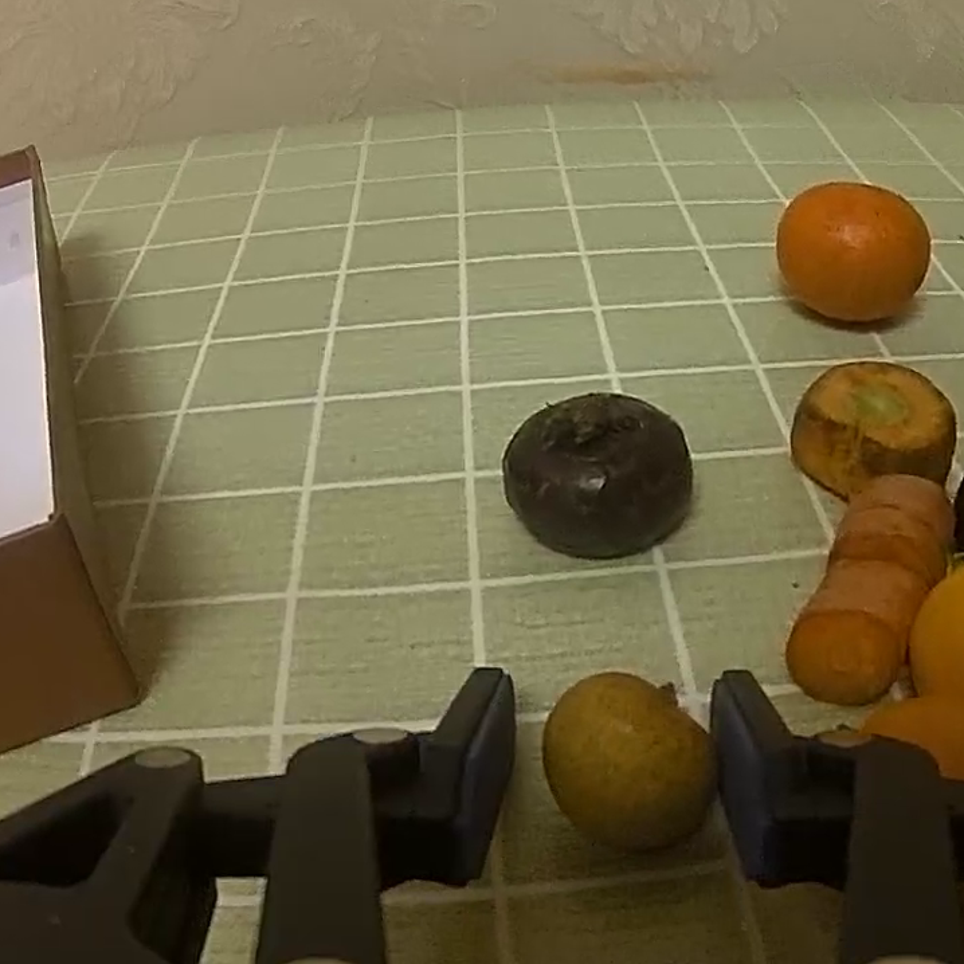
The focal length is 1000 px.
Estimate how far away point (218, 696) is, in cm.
17.4
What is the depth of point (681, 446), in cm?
20.7
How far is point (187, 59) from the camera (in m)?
0.395
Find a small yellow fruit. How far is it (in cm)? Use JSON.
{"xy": [629, 767], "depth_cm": 13.3}
